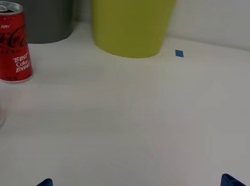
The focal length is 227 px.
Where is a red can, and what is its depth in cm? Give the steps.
Pixel: (14, 42)
Edge pixels: (16, 3), (16, 81)
Size in pixels = 81 - 3 = 78 px
Actual size ≈ 10.9 cm
Depth = focal length · actual size / size in pixels = 227 · 10.9 / 78 = 31.7 cm
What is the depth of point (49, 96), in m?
0.33
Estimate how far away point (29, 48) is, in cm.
43.7
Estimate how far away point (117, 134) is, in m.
0.30
